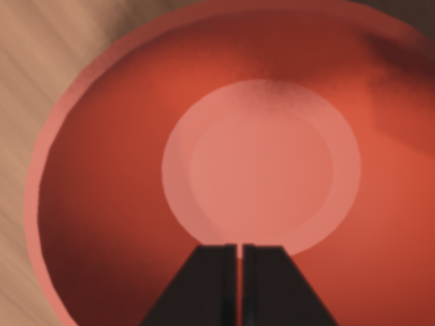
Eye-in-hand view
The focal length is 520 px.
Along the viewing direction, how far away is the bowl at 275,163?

Approx. 153 millimeters.

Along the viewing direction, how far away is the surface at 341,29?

Approx. 112 millimeters.

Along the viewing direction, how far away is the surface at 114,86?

Approx. 120 millimeters.

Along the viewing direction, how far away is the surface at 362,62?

Approx. 125 millimeters.

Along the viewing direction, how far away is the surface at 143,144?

Approx. 146 millimeters.

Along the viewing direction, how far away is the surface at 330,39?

Approx. 120 millimeters.

